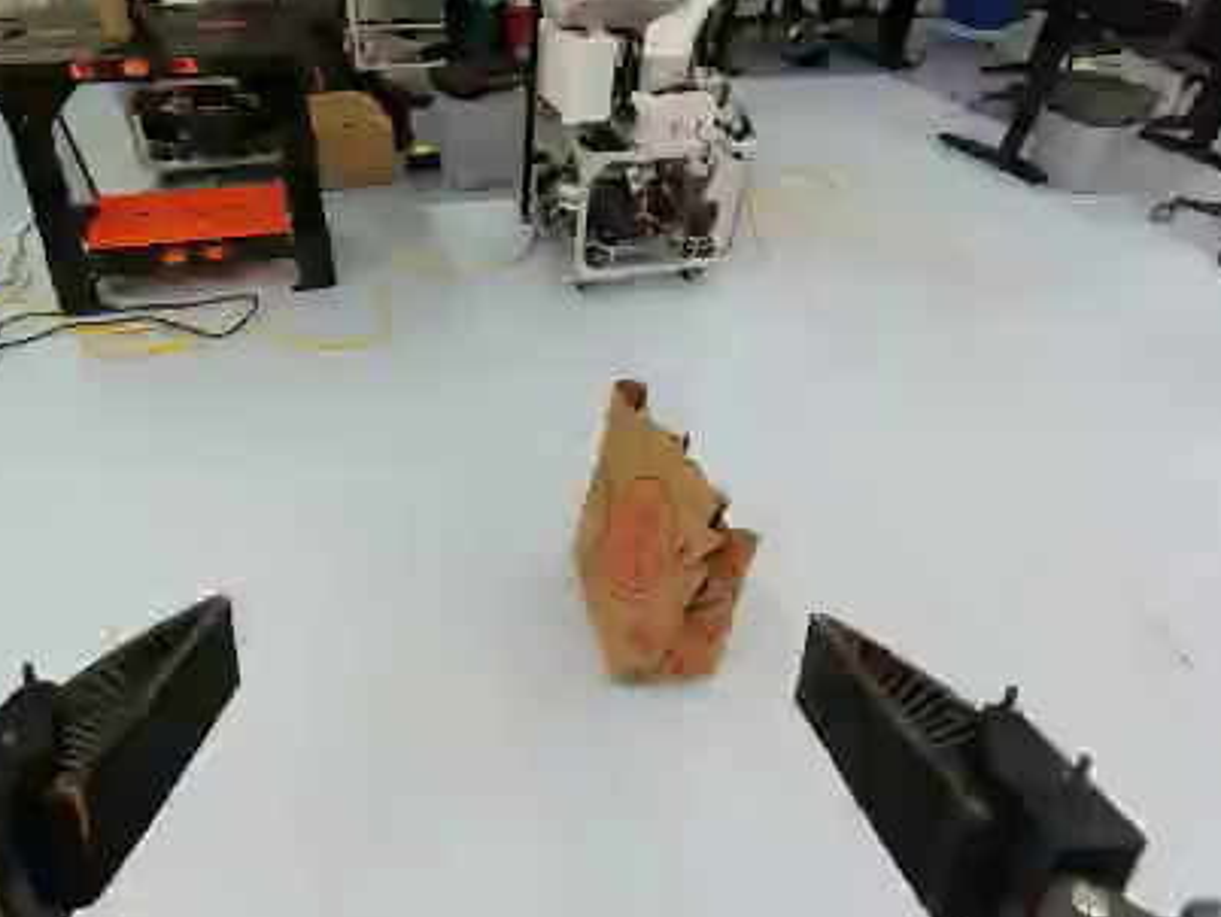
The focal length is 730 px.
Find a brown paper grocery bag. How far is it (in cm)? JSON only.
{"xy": [657, 551], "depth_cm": 110.3}
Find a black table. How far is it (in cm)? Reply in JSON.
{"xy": [177, 68], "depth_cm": 160.8}
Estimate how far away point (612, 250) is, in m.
2.07
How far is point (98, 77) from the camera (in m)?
1.58
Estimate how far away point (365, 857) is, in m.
0.96
